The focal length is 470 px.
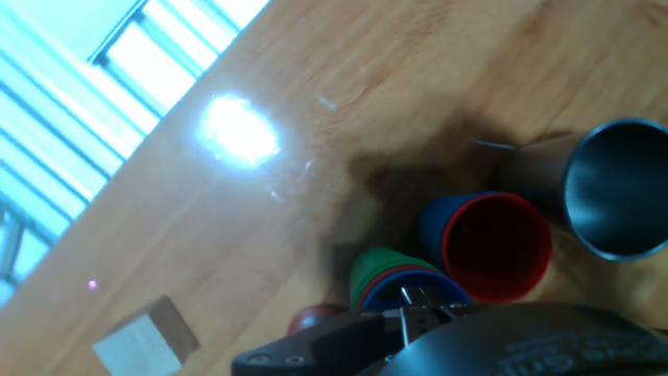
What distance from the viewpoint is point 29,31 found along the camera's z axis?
375 mm

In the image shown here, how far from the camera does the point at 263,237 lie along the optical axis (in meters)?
0.407

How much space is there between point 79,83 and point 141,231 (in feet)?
0.425

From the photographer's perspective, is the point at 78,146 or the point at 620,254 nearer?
the point at 620,254

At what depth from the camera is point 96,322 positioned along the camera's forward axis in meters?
0.398

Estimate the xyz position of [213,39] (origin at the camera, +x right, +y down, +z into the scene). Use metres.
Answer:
(-0.105, -0.125, 0.392)

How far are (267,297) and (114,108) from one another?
203 millimetres

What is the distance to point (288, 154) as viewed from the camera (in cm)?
40.4

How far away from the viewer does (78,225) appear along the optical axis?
0.391m

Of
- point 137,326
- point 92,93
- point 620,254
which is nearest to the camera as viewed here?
point 620,254

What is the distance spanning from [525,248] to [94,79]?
364 mm

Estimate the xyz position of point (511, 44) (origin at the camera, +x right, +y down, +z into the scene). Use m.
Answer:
(0.151, -0.128, 0.417)

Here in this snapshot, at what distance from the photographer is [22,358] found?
1.291 ft

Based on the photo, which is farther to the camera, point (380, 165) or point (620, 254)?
point (380, 165)

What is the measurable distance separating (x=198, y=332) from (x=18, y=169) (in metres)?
0.199

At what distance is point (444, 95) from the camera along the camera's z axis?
0.414 metres

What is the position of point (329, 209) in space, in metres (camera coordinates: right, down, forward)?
(-0.010, 0.017, 0.412)

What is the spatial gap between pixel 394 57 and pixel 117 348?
1.042ft

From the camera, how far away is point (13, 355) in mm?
393

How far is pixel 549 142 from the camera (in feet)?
1.164

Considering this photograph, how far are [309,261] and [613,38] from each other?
33.8 cm

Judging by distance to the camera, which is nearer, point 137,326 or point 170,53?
point 137,326

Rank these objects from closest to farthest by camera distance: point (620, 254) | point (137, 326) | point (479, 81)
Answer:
1. point (620, 254)
2. point (137, 326)
3. point (479, 81)
